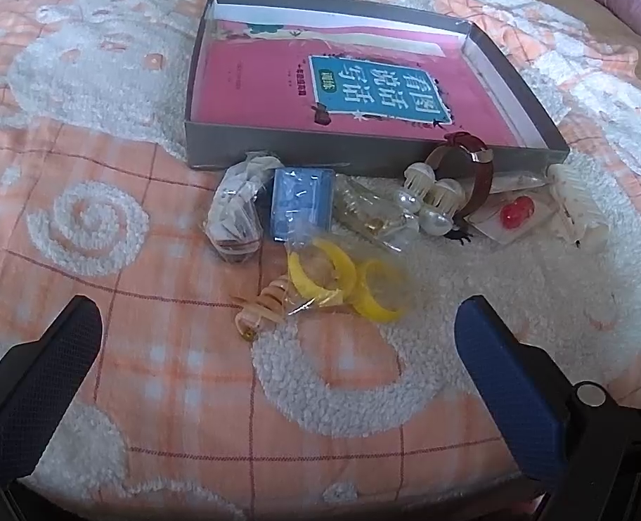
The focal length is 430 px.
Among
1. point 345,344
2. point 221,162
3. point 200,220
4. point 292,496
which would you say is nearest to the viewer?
point 292,496

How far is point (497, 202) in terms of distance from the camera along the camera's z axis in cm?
29.0

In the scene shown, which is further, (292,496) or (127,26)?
(127,26)

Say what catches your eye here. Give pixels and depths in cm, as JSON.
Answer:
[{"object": "pink book", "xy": [346, 88], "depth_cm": 35.0}, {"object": "grey box", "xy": [367, 158], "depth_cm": 28.4}]

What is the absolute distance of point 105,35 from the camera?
1.147 ft

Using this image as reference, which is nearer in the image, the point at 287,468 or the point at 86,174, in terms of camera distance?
the point at 287,468

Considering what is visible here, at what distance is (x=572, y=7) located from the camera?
2.470 ft

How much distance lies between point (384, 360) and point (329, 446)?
5.4cm

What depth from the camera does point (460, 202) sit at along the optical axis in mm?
263

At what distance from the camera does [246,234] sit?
0.230 m

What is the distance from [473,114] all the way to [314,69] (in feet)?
0.508

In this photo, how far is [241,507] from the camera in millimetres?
190

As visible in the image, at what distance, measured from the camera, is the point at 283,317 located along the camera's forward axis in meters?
0.226

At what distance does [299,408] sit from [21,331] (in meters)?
0.148

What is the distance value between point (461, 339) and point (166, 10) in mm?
450

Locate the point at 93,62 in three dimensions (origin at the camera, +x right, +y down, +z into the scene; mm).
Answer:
(-205, -173, 321)

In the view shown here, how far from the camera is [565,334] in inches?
9.63

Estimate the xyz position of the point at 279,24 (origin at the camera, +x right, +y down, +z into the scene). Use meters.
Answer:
(-0.040, -0.247, 0.406)
